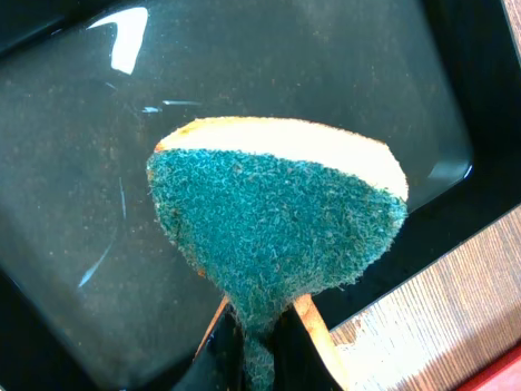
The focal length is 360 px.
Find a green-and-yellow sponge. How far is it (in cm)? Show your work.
Location: (277, 217)
Edge pixels: (198, 273), (398, 163)
Span in pixels = √((398 − 198)² + (273 − 163)²) = 228 px
True span ≈ 4.8 cm
Depth = focal length × true span ÷ span in pixels = 360 × 4.8 ÷ 228 = 7.6 cm
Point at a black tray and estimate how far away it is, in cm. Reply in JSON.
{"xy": [37, 181], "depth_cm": 17.0}
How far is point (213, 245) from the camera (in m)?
0.075
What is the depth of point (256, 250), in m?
0.074
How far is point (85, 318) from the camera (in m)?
0.186
